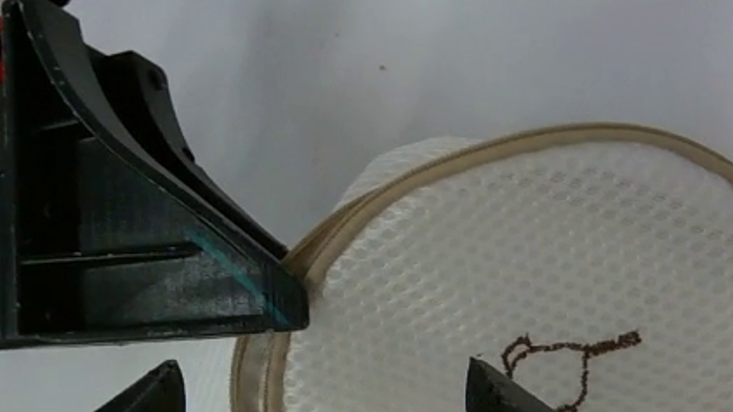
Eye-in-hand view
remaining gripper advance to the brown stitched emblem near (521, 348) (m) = 0.03
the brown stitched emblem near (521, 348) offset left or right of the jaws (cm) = 5 right
